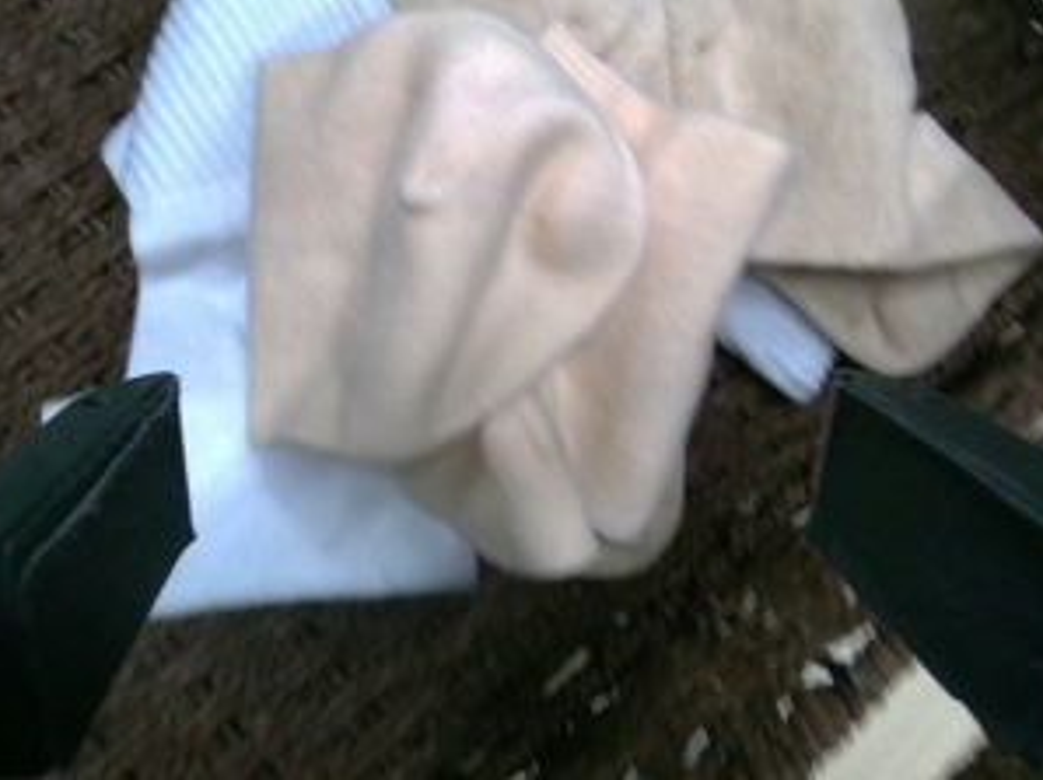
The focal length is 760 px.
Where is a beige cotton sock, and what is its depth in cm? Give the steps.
Location: (449, 194)
Endpoints: (446, 15), (446, 438)
Apparent size = 438 - 15 = 423 px
True size ≈ 7.2 cm
Depth = focal length × true size / apparent size = 760 × 7.2 / 423 = 12.9 cm
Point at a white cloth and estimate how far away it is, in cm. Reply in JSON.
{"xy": [309, 526], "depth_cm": 16.4}
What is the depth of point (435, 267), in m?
0.123
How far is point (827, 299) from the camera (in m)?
0.186
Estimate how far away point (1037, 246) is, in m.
0.181
